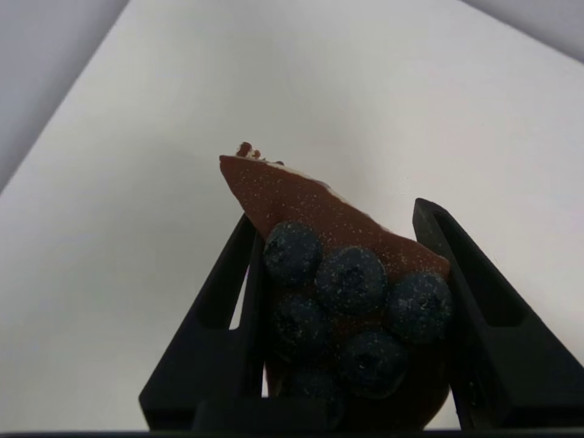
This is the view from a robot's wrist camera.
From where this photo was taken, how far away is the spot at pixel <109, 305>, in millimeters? It's 219 mm away.
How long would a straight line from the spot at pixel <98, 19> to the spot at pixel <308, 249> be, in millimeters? approx 225 mm
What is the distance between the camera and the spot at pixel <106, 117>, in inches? The spot at pixel <106, 117> sits about 9.2 in away.
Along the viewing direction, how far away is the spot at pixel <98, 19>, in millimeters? I'd estimate 241 mm.
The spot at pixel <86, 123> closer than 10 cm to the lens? No.
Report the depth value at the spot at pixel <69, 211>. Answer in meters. About 0.227 m.
